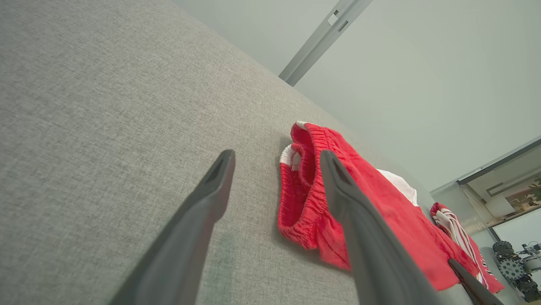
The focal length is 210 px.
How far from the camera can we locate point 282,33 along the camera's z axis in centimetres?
56.5

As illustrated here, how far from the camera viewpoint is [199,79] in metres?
0.206

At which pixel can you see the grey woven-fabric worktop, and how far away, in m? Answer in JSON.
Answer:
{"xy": [101, 103], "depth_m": 0.131}

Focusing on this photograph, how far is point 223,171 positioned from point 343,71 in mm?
657

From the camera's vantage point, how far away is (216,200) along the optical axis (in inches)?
3.21

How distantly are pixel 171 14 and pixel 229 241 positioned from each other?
0.267 meters

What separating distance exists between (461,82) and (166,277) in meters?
0.901

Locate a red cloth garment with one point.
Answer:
[383,205]

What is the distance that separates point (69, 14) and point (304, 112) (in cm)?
27.1

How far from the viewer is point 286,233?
0.532 ft

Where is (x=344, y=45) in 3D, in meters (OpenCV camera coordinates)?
(0.211, -0.304, 0.592)

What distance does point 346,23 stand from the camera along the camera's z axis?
21.83 inches

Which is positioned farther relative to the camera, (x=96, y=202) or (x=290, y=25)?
(x=290, y=25)

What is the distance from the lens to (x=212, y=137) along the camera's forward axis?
0.569ft

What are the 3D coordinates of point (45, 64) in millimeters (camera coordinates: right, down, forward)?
(-138, -54, 122)

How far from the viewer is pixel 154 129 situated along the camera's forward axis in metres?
0.145

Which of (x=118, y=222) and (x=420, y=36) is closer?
(x=118, y=222)

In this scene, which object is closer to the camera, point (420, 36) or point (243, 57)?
point (243, 57)

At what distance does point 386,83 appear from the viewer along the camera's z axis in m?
0.663
